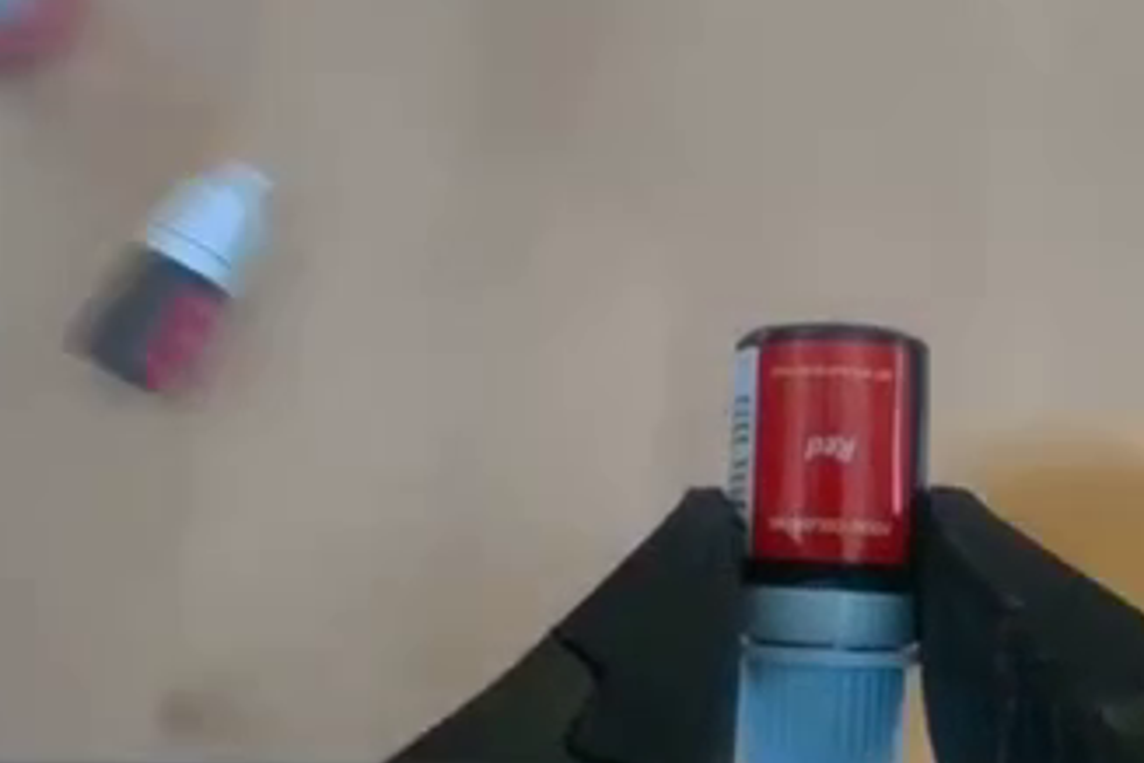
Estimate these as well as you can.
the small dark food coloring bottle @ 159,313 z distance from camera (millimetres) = 217
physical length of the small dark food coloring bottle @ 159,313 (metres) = 0.047
